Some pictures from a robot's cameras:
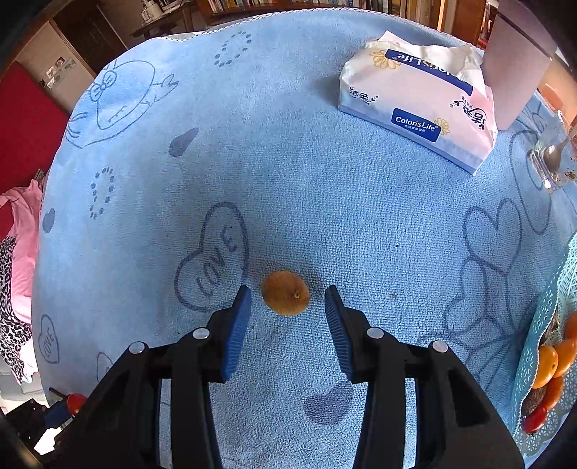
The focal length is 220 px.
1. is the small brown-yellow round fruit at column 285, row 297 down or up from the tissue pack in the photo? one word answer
down
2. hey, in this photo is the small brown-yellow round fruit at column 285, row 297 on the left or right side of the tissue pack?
left
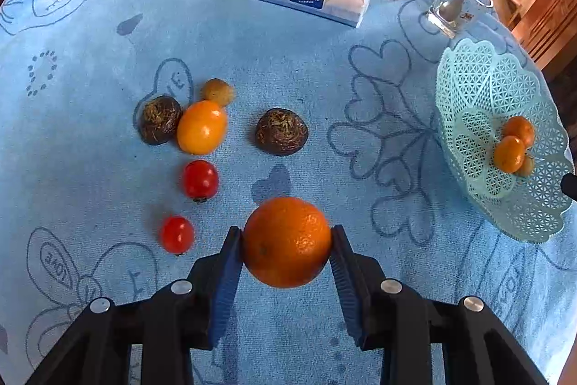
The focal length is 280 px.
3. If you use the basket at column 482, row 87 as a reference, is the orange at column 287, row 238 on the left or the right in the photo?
left
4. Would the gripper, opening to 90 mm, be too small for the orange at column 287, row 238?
no
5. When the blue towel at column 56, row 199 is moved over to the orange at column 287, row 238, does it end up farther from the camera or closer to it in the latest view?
closer
